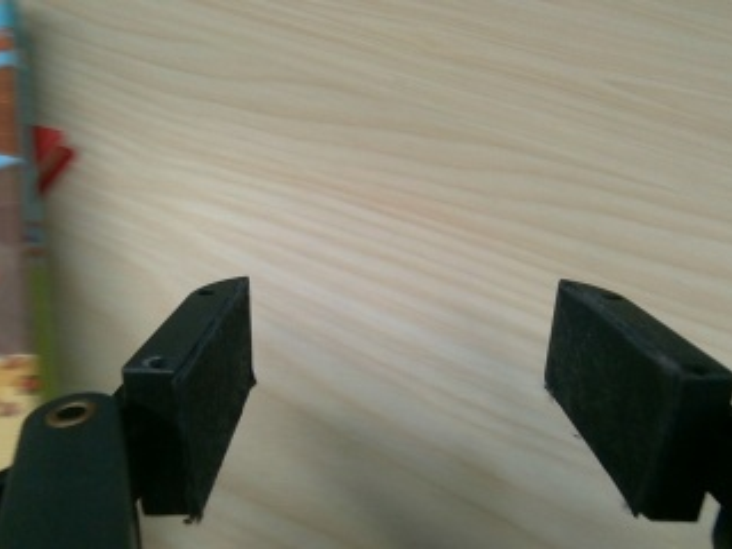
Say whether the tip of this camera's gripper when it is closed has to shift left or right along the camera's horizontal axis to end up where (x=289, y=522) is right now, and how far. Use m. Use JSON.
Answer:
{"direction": "left", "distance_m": 0.023}

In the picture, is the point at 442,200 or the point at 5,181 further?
the point at 442,200

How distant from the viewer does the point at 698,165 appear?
0.599ft

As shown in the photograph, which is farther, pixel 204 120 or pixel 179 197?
pixel 204 120

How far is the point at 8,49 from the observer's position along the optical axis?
0.534 feet

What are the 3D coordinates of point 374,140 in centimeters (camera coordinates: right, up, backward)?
(0.3, 5.0, -18.5)

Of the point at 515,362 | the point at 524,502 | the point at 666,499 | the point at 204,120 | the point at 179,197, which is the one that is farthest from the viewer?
the point at 204,120

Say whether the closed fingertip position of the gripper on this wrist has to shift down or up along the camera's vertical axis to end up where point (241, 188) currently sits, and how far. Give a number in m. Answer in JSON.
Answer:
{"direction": "up", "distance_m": 0.036}

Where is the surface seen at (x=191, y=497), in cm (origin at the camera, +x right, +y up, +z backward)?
(-2.4, -3.1, -6.8)

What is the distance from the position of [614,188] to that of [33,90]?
22.7 cm

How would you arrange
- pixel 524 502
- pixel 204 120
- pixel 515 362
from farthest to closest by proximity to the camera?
pixel 204 120
pixel 515 362
pixel 524 502

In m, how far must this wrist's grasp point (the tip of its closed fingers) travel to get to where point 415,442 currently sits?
0.038

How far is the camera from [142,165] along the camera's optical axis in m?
0.174

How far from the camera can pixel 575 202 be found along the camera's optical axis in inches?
6.74

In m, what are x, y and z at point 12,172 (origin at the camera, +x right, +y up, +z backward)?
(-0.096, 0.028, -0.131)

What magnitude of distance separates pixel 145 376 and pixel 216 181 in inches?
4.66

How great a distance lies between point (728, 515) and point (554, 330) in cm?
4.0

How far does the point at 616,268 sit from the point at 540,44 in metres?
0.119

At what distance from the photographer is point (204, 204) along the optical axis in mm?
165

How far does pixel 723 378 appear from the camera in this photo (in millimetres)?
65

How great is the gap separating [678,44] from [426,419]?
0.209 metres

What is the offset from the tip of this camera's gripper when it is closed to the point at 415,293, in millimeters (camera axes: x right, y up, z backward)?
(9, 1, -36)

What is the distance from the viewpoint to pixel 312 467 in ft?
0.393

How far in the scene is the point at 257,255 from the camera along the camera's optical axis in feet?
0.506

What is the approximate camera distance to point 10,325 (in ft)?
0.348

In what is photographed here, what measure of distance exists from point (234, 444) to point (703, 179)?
0.179m

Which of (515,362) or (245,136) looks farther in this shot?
(245,136)
